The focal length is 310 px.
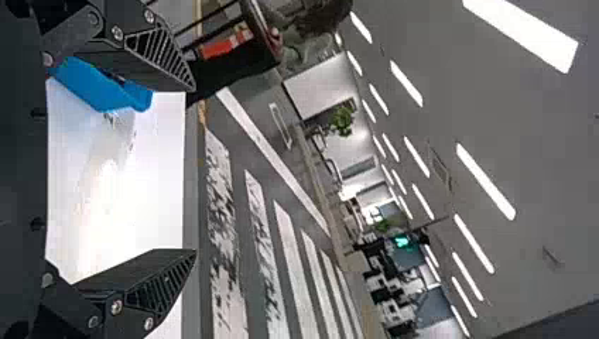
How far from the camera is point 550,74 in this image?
2399mm

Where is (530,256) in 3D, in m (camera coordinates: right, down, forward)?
(2.606, 1.013, 3.491)

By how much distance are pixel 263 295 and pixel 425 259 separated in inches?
228.45

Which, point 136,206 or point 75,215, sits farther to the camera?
point 136,206

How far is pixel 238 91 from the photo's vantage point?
448.6 centimetres

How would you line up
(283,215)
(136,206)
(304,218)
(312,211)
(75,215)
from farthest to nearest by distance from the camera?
(312,211), (304,218), (283,215), (136,206), (75,215)

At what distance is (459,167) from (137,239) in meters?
4.664

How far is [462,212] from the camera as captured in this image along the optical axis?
483.5 centimetres

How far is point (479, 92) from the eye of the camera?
3.350 meters

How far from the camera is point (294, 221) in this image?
170.37 inches

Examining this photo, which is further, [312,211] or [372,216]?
[372,216]

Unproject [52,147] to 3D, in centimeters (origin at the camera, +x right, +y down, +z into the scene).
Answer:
(-32.2, -2.7, 39.0)

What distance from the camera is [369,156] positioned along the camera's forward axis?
7839mm

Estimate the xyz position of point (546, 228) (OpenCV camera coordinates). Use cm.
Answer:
(246.7, 60.9, 309.3)

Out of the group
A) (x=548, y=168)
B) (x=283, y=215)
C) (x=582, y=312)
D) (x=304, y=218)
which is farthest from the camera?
(x=304, y=218)

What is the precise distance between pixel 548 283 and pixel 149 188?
13.927 ft

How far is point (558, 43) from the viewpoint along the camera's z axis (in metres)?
2.061

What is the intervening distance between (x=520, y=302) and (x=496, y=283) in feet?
1.557

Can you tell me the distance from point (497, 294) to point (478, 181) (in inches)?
74.51

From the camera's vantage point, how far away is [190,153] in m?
2.407

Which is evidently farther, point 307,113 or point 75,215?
point 307,113

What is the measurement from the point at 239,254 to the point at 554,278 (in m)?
3.293

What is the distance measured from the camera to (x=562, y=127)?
8.086ft
